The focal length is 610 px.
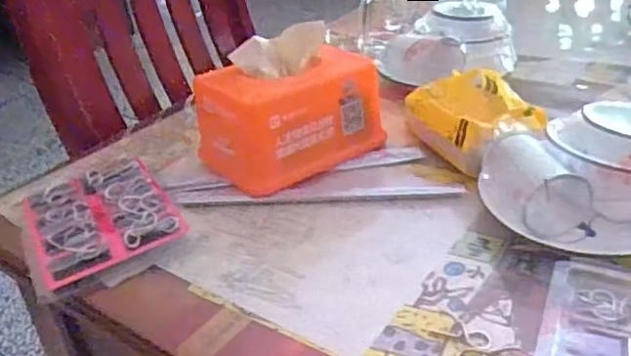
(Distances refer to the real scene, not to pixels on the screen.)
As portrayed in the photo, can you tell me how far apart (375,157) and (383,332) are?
0.692 feet

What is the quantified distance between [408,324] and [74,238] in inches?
10.98

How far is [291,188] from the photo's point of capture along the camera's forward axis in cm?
54.8

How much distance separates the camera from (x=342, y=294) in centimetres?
43.1

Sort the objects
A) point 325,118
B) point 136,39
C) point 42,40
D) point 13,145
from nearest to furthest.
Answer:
point 325,118
point 42,40
point 136,39
point 13,145

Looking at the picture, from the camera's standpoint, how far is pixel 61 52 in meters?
0.699

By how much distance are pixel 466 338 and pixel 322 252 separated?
13.7cm

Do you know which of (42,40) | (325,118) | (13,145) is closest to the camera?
(325,118)

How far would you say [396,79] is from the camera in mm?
694

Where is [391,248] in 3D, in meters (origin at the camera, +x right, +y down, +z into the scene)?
(0.058, 0.055, 0.469)

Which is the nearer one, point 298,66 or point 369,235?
point 369,235

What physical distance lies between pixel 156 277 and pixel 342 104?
22.4cm

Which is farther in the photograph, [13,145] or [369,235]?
[13,145]

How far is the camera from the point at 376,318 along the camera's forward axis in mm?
406

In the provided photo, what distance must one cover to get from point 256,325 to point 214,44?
1.923 feet

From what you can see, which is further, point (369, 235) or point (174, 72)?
point (174, 72)

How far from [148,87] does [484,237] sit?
52.6 cm

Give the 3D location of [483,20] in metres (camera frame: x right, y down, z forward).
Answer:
(0.192, -0.180, 0.695)

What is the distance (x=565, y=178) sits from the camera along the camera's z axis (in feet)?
1.400

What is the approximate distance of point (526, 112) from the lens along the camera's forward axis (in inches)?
21.20

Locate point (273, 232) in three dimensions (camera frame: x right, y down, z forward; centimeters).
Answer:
(-3.4, 4.5, 50.1)

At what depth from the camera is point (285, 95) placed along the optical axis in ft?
1.731

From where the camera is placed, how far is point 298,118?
0.535m
